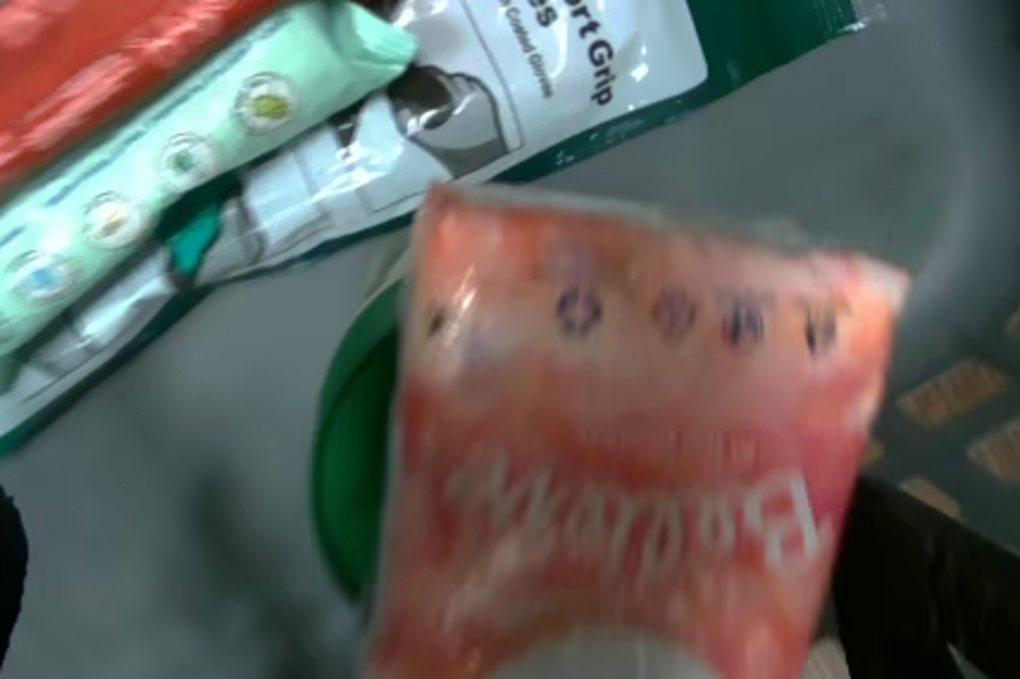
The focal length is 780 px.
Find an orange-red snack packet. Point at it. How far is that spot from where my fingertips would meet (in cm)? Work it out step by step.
Where the fingertips would meet: pixel (421, 526), depth ≈ 9.5 cm
Orange-red snack packet: pixel (647, 360), depth ≈ 7.6 cm
Forward = object depth - fingertip depth = 7.6 - 9.5 = -1.9 cm
Right of the fingertips ≈ 2.2 cm
Down from the fingertips ≈ -2.3 cm
Total distance = √(forward² + right² + down²) = √((-1.9)² + 2.2² + (-2.3)²) = 3.7 cm
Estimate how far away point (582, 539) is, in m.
0.079
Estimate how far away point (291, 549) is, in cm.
20.9
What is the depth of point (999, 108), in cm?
17.9
